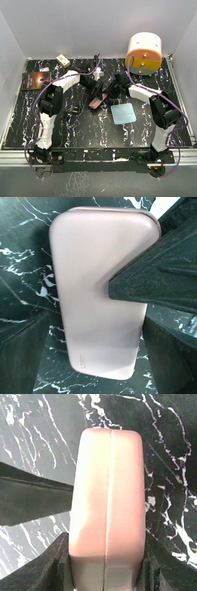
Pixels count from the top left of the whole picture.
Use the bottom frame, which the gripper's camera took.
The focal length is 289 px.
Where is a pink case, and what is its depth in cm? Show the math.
Pixel: (105, 511)
Endpoints: (69, 530), (144, 533)
Size in the image = √((144 - 69)² + (533 - 530)²) = 75 px
Physical size ≈ 2.9 cm
Depth = focal length × physical size / size in the image = 289 × 2.9 / 75 = 11.2 cm
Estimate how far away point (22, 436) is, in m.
0.268
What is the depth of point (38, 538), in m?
0.365
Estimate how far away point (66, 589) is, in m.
0.106
